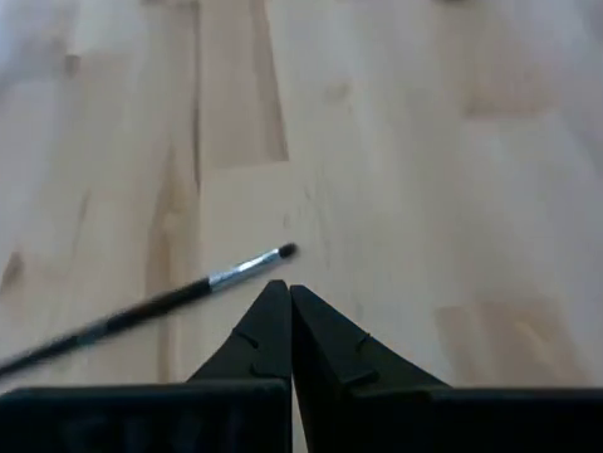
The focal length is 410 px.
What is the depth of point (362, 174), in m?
0.19
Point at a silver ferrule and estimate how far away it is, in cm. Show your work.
Location: (222, 278)
Endpoints: (210, 284), (279, 256)
Apparent size = sqrt((279 - 210)**2 + (284 - 256)**2) = 74 px
Actual size ~ 3.0 cm
Distance from the camera = focal length * actual size / apparent size = 410 * 3.0 / 74 = 16.6 cm
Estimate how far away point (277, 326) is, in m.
0.08
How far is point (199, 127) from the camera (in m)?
0.21
